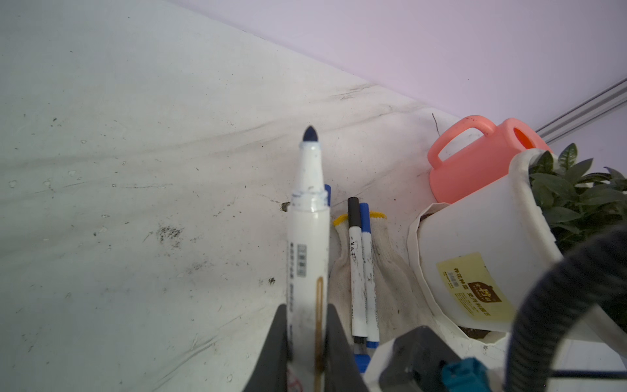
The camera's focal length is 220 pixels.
Is the point at <172, 345> further back in the scene than the point at <447, 41>? Reply YES or NO.
Answer:
NO.
Can you tell how far the point at <174, 140> is from the camera?
Answer:
23.0cm.
i need the depth for the point at <382, 222>
Answer:
27.3cm.
How far off is the point at <116, 220> from whoever took this picture?
Answer:
18.3cm.
Say the depth of the point at <56, 247>.
Answer:
16.3cm.
Checking: how far is the point at <226, 273> from my camera right now?
Answer:
19.7cm.
What distance separates the point at <174, 140> from the point at <382, 222>?
Answer:
25.0cm.
